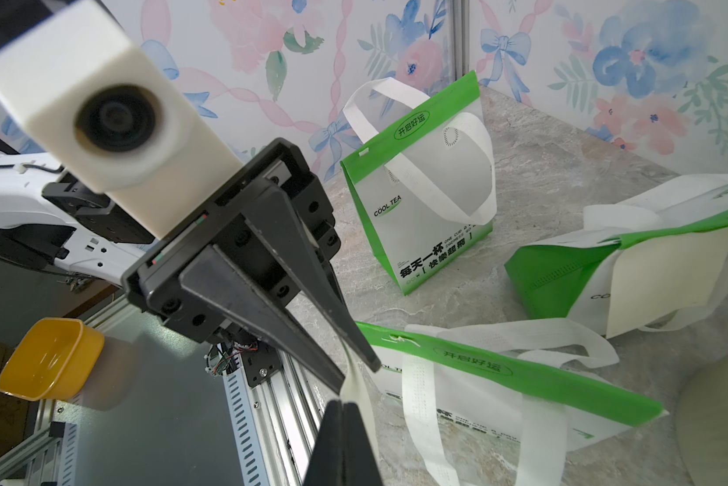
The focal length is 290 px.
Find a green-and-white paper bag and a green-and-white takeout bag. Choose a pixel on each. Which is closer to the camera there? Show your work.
Green-and-white paper bag: pixel (420, 170), depth ≈ 39.0 cm
Green-and-white takeout bag: pixel (453, 375), depth ≈ 23.6 cm
Comparison: 23.6 < 39.0
Closer: green-and-white takeout bag
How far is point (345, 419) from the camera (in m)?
0.082
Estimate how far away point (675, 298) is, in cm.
27.1
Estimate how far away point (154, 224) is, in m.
0.121
